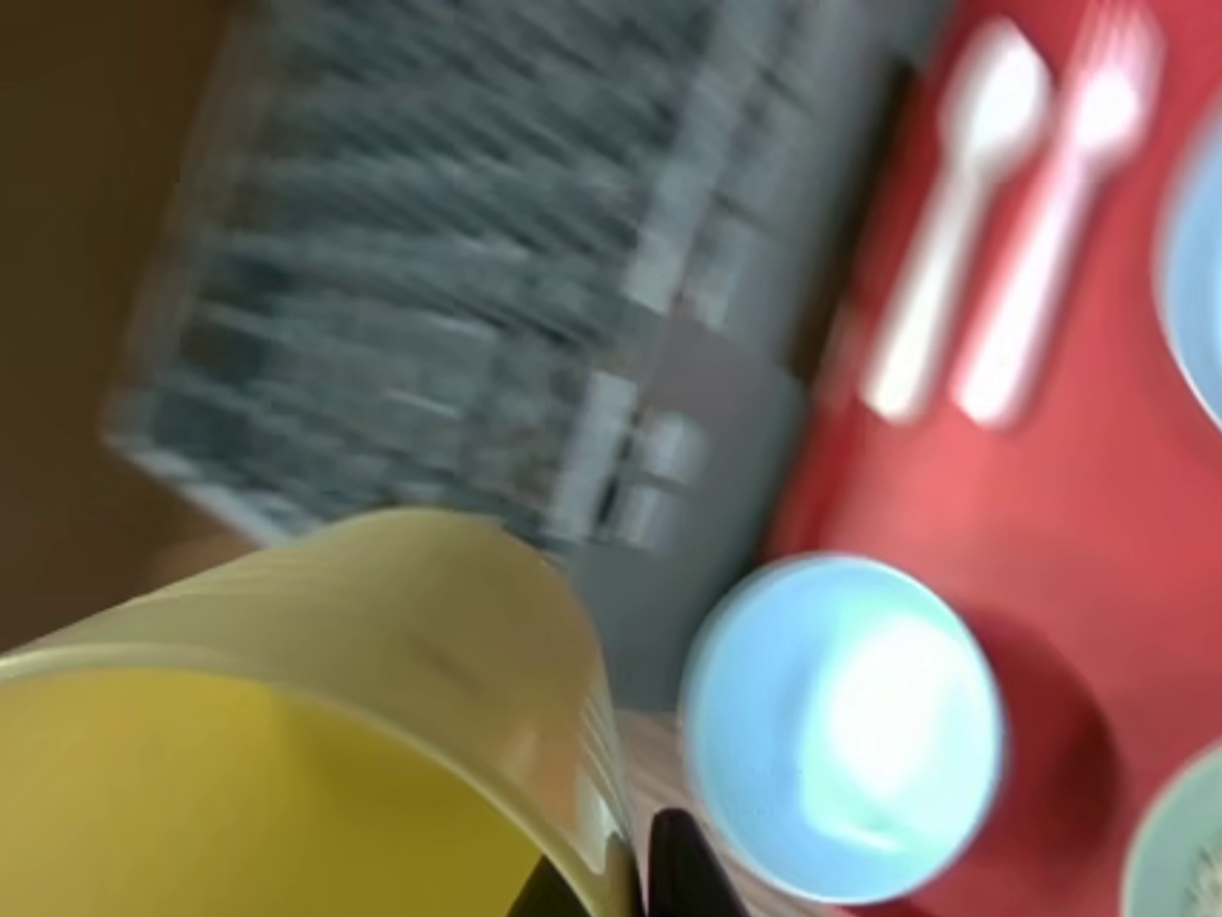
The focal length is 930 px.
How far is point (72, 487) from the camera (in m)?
0.798
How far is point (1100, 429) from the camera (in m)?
0.332
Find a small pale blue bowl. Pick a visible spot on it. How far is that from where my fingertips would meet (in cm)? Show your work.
Where the fingertips would meet: pixel (626, 851), depth ≈ 9.5 cm
Small pale blue bowl: pixel (843, 715), depth ≈ 36.8 cm
Ahead = object depth - fingertip depth = 36.8 - 9.5 = 27.3 cm
Right of the fingertips ≈ 8.6 cm
Down from the fingertips ≈ 4.6 cm
Distance = √(ahead² + right² + down²) = √(27.3² + 8.6² + 4.6²) = 29.0 cm
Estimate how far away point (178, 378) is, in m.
0.674
